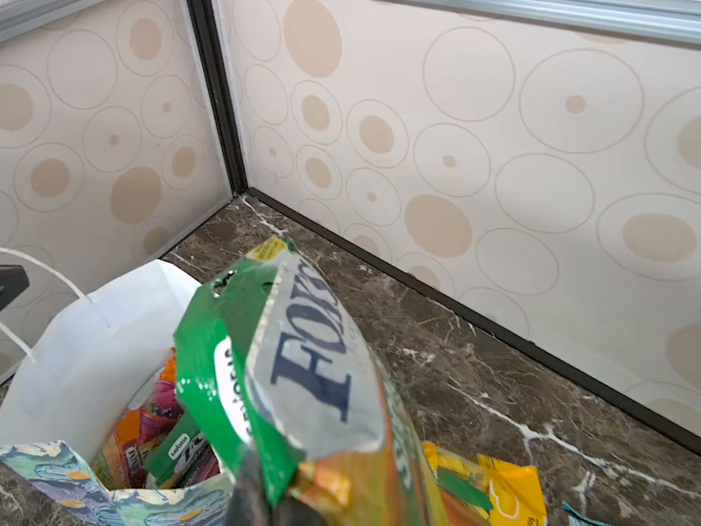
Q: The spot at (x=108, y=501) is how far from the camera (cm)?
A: 28.5 cm or so.
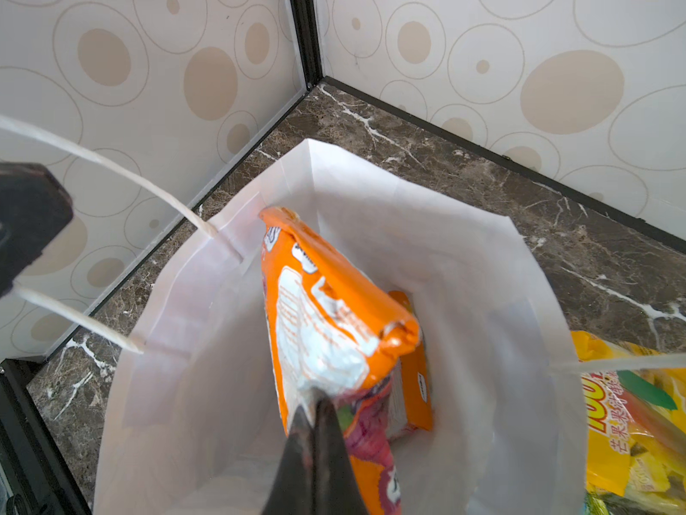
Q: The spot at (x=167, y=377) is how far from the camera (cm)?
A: 15.0 cm or so.
